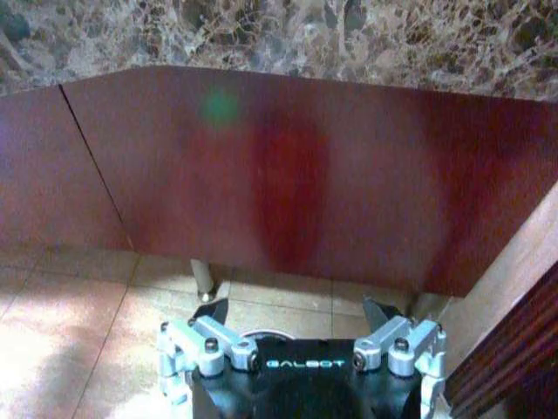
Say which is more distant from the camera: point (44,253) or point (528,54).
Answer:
Point (44,253) is further.
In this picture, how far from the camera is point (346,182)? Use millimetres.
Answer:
Roughly 475mm.
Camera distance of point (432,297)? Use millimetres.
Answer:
Its depth is about 730mm.
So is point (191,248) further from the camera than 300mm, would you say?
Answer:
Yes.
